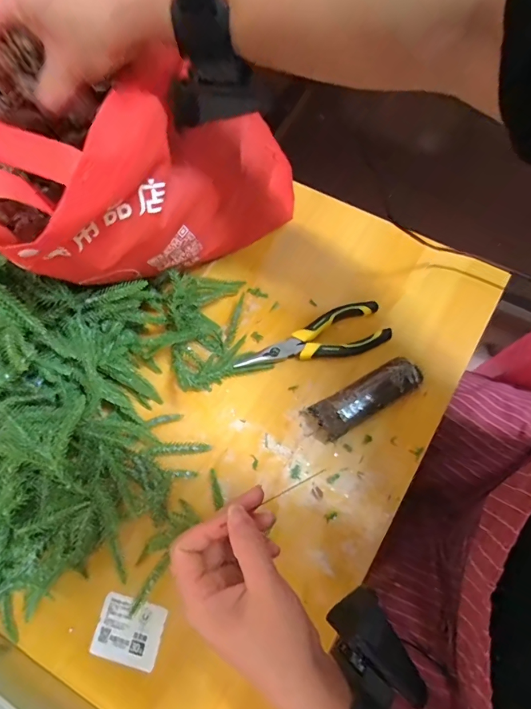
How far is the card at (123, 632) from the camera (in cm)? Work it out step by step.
Edge pixels: (146, 602), (126, 667)
Physical span across the view: about 5.9 cm
Span in the image = sqrt((146 - 126)^2 + (667 - 602)^2) = 68 px
Focal length: about 410 px
Distance = focal length * physical span / span in the image = 410 * 5.9 / 68 = 35.6 cm
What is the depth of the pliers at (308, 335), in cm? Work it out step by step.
Edge pixels: (239, 359), (374, 313)
Physical span across the view: about 14.7 cm
Span in the image = sqrt((374 - 239)^2 + (359 - 313)^2) = 143 px
Distance = focal length * physical span / span in the image = 410 * 14.7 / 143 = 42.1 cm
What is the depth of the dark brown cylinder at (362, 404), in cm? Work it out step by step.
Edge pixels: (311, 429), (419, 368)
Physical span across the view: about 12.0 cm
Span in the image = sqrt((419 - 311)^2 + (429 - 368)^2) = 124 px
Distance = focal length * physical span / span in the image = 410 * 12.0 / 124 = 39.7 cm
